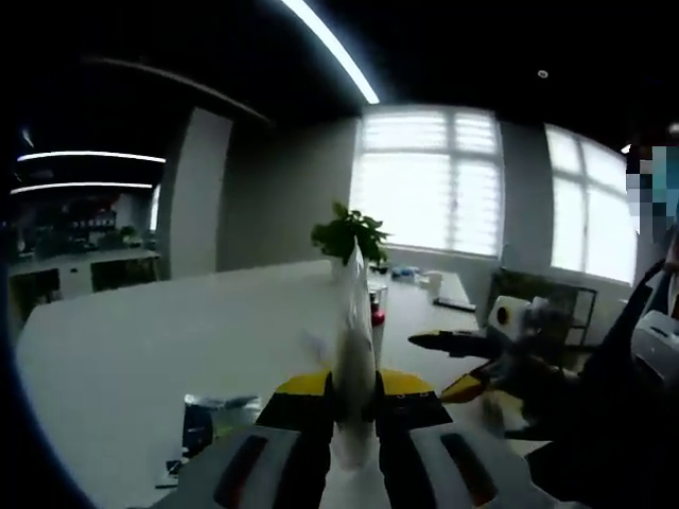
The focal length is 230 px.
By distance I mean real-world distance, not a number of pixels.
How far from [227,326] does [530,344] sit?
59.1 centimetres

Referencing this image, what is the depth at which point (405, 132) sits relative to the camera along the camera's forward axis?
2261 mm

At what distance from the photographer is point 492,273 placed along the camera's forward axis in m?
2.031

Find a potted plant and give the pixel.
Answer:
(350, 235)

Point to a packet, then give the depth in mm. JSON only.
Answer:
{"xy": [218, 419], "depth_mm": 193}

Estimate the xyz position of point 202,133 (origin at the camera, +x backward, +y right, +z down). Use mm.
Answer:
(-1957, -1836, -1665)

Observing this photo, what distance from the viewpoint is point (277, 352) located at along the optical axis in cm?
39.5

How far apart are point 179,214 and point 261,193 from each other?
1.308 m

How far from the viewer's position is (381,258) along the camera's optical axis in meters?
1.072

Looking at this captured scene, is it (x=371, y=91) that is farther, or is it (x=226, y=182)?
(x=226, y=182)

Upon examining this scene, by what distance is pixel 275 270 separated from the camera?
123.1 cm

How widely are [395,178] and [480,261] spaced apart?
1304 millimetres

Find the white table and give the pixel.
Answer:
(159,339)

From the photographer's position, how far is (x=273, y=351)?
39.4cm

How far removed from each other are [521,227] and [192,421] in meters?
2.649

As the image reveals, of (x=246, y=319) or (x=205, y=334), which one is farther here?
(x=246, y=319)

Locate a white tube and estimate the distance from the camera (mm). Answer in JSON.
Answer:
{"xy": [354, 339], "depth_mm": 96}

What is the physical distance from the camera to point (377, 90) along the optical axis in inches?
82.25

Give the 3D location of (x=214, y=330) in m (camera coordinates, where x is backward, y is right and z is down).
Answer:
(-0.435, -0.311, 0.144)

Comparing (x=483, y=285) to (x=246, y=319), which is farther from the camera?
(x=483, y=285)

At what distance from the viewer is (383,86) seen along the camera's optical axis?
2.053 m
